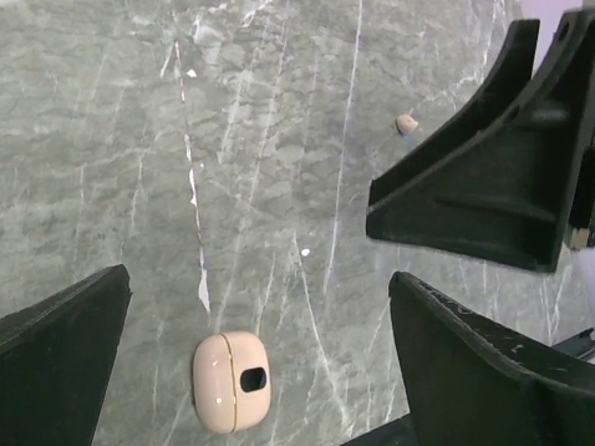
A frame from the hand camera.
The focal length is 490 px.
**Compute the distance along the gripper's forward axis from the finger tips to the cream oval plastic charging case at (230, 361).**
28 mm

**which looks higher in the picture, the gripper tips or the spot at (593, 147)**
the spot at (593, 147)

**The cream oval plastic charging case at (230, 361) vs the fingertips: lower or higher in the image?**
lower

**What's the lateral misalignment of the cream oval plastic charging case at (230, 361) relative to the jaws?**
20 mm left

